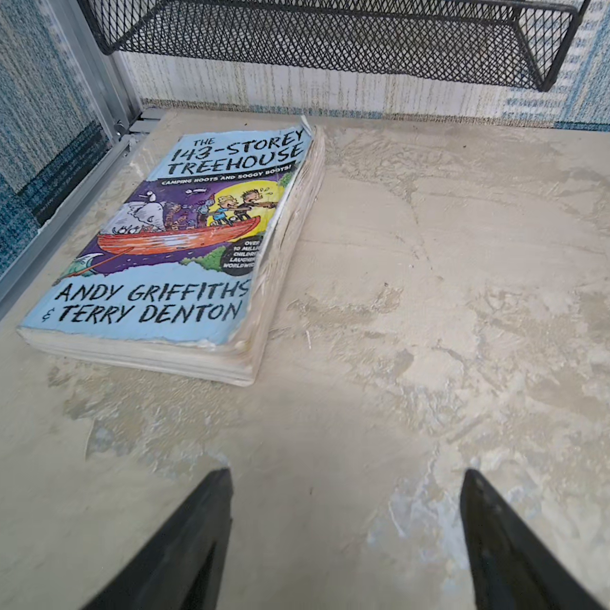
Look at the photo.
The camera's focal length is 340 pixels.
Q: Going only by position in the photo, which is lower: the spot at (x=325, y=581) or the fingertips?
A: the spot at (x=325, y=581)
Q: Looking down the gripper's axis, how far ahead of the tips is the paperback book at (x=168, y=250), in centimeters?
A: around 13.2 cm
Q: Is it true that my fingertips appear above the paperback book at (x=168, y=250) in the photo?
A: no
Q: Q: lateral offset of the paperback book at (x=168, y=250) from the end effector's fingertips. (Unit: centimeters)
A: left 10.5 cm
